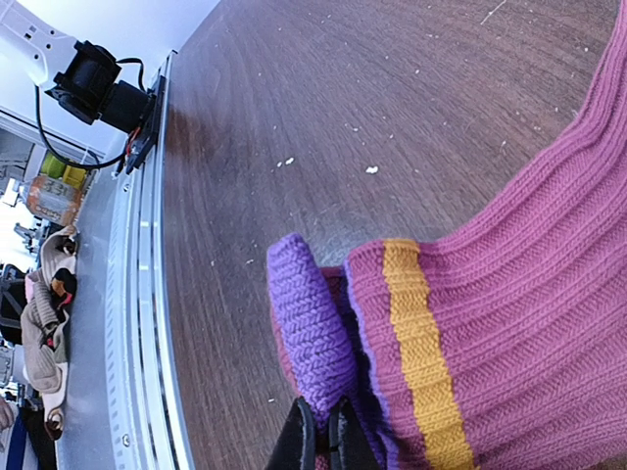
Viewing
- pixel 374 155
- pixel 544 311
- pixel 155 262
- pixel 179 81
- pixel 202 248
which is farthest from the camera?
pixel 179 81

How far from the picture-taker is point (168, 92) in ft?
1.297

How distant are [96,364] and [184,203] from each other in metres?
0.212

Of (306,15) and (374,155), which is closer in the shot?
(374,155)

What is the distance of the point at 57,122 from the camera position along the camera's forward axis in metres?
0.506

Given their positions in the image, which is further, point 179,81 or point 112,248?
point 179,81

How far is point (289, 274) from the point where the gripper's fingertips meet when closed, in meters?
0.044

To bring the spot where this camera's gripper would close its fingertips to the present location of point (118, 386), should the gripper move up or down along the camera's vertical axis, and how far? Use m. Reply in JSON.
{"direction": "down", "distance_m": 0.071}

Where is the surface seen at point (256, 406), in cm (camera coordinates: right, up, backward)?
(-2.6, -7.2, -12.4)

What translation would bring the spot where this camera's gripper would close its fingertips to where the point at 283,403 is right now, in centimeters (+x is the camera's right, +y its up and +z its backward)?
(-1.5, -1.1, -2.3)

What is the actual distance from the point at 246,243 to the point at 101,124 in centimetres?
60.9

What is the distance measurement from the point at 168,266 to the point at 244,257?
8.8 cm

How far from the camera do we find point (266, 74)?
0.209m

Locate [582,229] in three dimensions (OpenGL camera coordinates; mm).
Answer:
(65, 1, -64)

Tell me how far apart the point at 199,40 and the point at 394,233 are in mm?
447

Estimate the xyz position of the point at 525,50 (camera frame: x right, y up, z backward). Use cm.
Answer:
(7.6, 6.7, -9.3)

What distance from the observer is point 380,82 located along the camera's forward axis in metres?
0.136

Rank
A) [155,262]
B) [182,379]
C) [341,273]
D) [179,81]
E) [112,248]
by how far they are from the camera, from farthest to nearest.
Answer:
[179,81] > [112,248] > [155,262] > [182,379] > [341,273]

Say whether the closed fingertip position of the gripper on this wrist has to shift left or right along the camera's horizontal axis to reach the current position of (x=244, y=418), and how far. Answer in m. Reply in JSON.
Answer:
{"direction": "left", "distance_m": 0.034}

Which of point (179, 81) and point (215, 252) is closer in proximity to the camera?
point (215, 252)

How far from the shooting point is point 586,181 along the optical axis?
65 millimetres

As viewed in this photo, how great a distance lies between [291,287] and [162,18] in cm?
62.6

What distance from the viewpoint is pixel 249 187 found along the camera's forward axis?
0.175m

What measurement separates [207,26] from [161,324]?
0.421 meters

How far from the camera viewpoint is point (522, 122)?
0.088 meters

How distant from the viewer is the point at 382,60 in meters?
0.139

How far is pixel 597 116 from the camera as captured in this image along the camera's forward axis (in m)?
0.066
